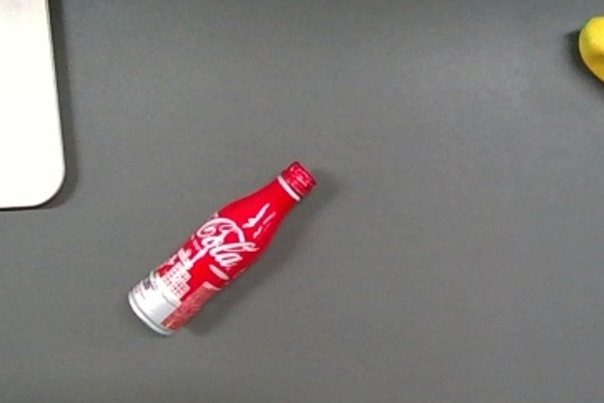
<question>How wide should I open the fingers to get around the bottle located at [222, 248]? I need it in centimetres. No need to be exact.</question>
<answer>5 cm</answer>
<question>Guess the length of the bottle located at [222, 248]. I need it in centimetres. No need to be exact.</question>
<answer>19 cm</answer>
